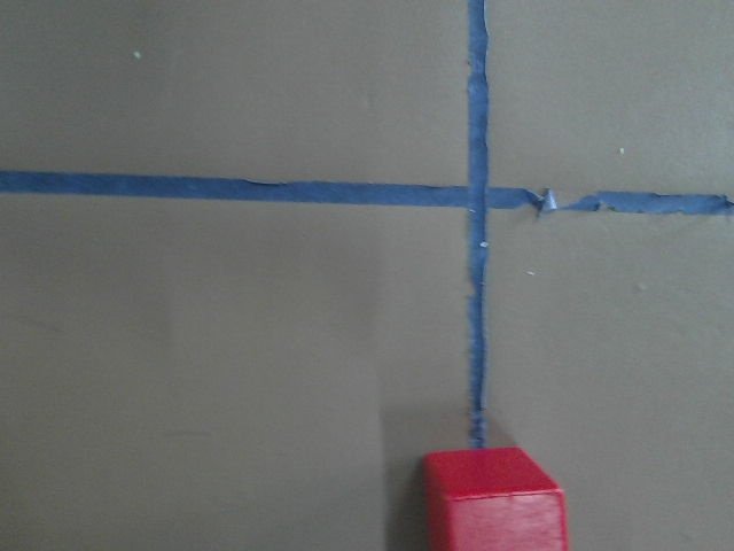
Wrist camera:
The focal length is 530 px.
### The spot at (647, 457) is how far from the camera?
About 26.0 centimetres.

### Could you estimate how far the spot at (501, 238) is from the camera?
About 25.4 centimetres.

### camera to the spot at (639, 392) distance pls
About 25.9 centimetres.

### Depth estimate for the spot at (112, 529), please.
About 24.6 centimetres.

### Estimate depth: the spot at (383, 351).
About 25.2 centimetres.

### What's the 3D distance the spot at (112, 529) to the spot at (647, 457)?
About 25.7 centimetres.

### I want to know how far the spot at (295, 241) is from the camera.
About 24.9 centimetres.

